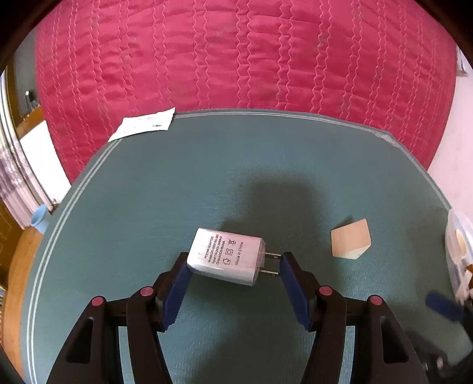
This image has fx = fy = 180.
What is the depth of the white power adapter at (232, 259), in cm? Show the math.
Physical span ~ 2.9 cm
Endpoints: (228, 281), (238, 234)
Span in the image = sqrt((238 - 228)**2 + (281 - 234)**2) = 48 px
Distance from the camera = focal length * physical span / span in the image = 180 * 2.9 / 48 = 10.9 cm
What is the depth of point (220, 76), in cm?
35.0
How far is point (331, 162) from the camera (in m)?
0.247
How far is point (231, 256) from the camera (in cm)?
10.4
